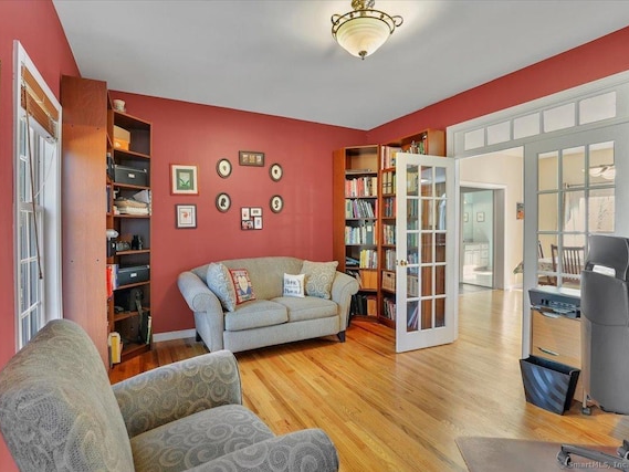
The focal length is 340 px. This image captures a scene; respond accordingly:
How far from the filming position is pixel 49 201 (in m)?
2.23

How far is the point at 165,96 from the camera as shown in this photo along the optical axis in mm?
3530

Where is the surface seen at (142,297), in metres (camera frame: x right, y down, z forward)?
(-1.76, 0.63, 3.37)

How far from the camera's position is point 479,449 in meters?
1.91

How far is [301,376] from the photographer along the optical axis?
284 centimetres

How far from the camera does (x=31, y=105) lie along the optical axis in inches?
63.5

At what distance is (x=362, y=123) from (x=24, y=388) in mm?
4561

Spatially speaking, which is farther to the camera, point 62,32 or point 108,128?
point 108,128

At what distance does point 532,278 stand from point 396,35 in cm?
229

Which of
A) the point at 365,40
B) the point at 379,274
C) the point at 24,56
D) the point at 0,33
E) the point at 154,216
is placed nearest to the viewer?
the point at 0,33

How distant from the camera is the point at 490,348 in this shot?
351 cm

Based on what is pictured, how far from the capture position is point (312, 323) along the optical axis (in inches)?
136

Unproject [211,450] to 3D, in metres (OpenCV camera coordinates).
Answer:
(-0.36, 0.75, 1.17)

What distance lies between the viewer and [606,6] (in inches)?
85.5

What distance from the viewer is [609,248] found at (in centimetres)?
163

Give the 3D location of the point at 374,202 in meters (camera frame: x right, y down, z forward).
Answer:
(0.79, -0.44, 4.51)

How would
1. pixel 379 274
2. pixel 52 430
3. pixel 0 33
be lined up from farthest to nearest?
1. pixel 379 274
2. pixel 0 33
3. pixel 52 430

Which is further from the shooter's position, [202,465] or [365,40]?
[365,40]

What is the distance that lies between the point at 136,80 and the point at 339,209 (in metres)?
2.72

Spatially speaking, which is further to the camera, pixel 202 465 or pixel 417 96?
pixel 417 96

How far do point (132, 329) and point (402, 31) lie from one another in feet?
11.7

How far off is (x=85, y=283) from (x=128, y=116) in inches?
63.0

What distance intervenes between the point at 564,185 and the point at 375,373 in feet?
7.20
